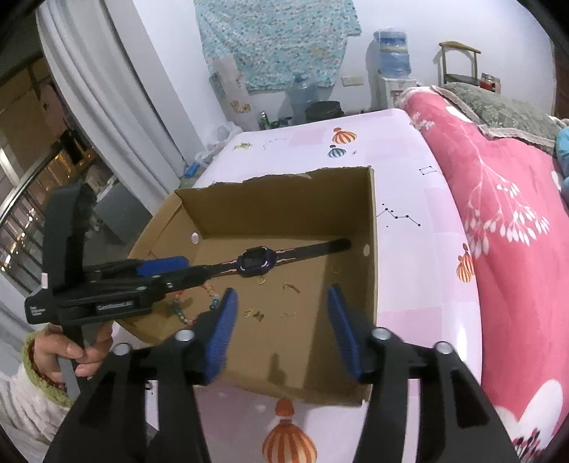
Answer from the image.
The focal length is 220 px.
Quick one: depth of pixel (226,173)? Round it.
54 centimetres.
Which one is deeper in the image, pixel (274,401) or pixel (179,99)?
Pixel (179,99) is deeper.
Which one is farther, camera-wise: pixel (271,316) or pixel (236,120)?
Looks like pixel (236,120).
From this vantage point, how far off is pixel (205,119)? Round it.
It's roughly 161 centimetres from the lens.
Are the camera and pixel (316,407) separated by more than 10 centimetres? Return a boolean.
True
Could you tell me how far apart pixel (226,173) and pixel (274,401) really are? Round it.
50 centimetres or so.
